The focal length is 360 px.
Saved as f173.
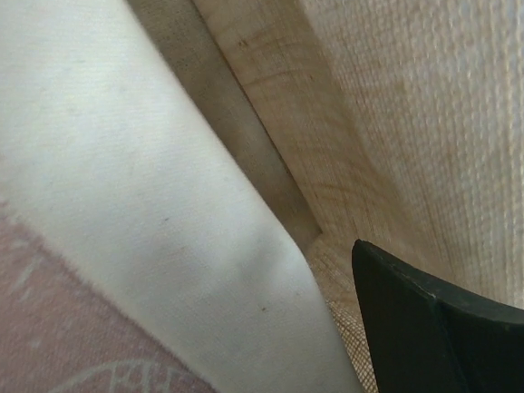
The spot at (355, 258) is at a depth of 6 in.
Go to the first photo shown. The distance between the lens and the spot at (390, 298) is 4 in.
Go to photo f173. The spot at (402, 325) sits 4 in from the camera.
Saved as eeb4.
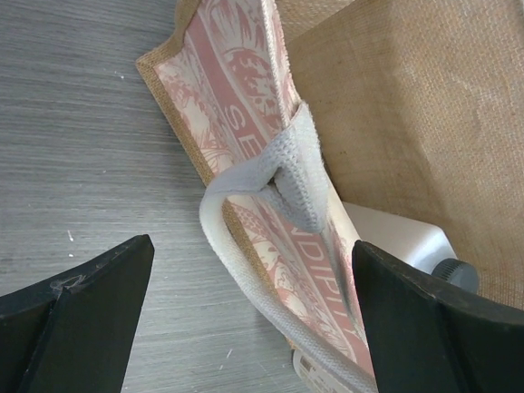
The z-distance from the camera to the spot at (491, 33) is 7 in.
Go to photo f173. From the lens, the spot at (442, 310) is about 3 in away.
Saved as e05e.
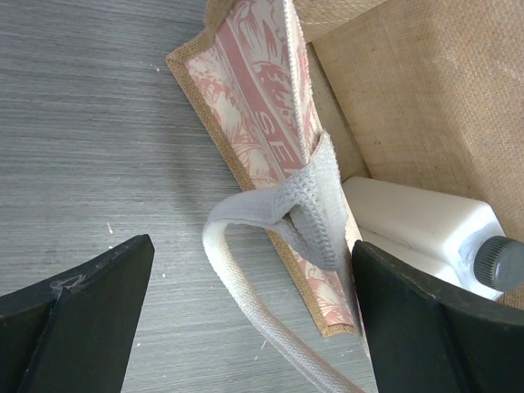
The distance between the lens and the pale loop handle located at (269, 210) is 5 in.
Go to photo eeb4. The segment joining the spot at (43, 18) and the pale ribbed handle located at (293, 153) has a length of 11 in.
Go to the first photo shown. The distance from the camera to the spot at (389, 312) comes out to 4 in.
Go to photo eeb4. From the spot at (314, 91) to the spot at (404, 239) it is 6 in.
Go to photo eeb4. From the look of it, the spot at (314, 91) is 13 in from the camera.
